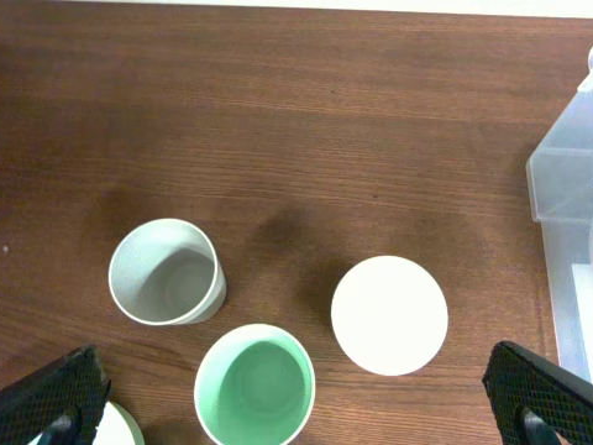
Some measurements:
Operator: Avoiding the mint green cup at [256, 376]: gripper up or down in frame?
Robot: up
Operator: Would the mint green cup at [256, 376] need to move right or left in this photo to end up aligned with the gripper?
Robot: right
Operator: which way sideways does the white cup at [168, 288] need to go in the picture to line up with the gripper?
Robot: right
Operator: Relative to the photo, should the white cup at [168, 288] be pushed down or up so it arrives at the mint green cup at [256, 376]?
Robot: down
